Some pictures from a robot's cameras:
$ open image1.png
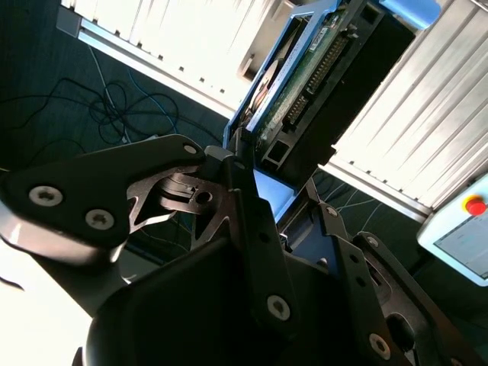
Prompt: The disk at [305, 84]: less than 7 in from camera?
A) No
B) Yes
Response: B

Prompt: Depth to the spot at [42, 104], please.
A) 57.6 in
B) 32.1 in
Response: A

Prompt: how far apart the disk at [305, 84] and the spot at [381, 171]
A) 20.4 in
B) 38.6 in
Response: A

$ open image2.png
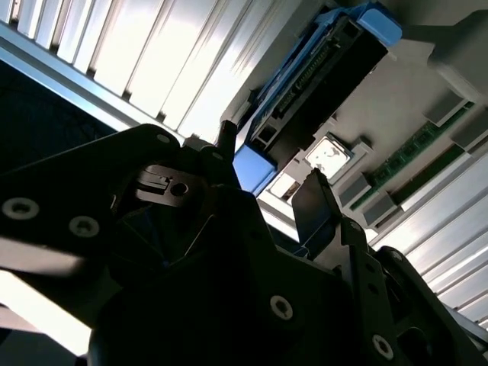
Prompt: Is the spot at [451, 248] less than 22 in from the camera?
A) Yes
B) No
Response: A

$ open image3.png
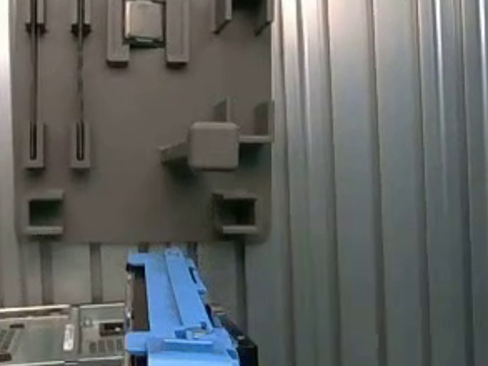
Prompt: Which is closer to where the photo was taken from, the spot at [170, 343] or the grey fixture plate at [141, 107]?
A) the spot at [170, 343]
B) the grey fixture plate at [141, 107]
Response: A

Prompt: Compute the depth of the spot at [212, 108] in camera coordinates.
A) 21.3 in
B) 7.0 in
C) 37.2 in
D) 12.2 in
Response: A

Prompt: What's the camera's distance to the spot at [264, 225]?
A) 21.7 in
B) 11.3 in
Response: A

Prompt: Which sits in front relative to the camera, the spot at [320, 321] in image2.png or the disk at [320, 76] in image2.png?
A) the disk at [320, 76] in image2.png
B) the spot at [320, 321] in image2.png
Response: B

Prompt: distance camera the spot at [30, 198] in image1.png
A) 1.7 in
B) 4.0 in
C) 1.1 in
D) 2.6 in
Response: D

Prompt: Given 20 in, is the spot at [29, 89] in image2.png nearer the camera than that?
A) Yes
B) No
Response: B

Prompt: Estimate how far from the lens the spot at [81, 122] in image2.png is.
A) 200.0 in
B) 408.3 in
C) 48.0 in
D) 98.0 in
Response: C

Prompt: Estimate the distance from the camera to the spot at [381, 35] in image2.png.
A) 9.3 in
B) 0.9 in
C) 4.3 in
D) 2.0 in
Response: C

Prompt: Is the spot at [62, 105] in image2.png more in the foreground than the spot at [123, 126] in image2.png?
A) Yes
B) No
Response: B

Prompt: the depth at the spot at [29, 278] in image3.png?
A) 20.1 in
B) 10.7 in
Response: A

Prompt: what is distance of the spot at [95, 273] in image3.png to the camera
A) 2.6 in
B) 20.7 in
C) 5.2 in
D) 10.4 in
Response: B

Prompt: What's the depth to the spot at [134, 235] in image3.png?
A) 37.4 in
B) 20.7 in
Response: B

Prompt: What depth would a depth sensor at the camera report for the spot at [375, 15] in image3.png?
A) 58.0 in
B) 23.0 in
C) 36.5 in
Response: B

